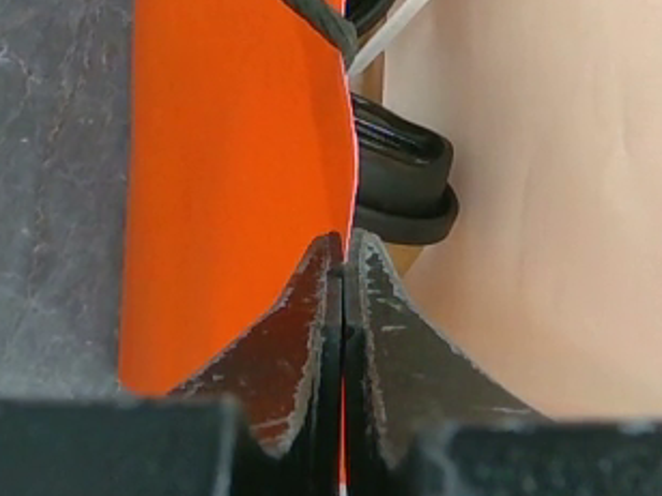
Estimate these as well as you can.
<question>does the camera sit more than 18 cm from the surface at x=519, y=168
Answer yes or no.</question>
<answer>yes</answer>
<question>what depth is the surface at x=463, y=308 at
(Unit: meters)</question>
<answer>about 0.304 m</answer>
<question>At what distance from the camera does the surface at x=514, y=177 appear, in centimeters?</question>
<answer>about 28.4 cm</answer>
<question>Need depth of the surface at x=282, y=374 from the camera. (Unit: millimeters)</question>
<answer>about 89 mm</answer>
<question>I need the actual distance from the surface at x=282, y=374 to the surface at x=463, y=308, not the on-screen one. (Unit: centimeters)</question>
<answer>about 22.2 cm</answer>
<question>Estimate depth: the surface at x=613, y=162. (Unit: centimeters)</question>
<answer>about 24.3 cm</answer>
